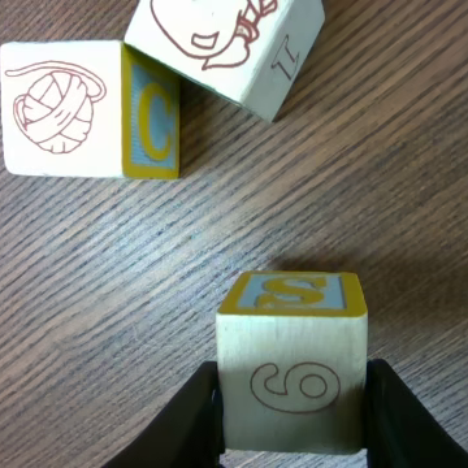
**Give the fingertip-relative position of the yellow-edged cube located at x=294, y=345, gripper frame. Give it in inches.**
I'd say 0.0 inches to the right, 0.6 inches up and 0.2 inches back.

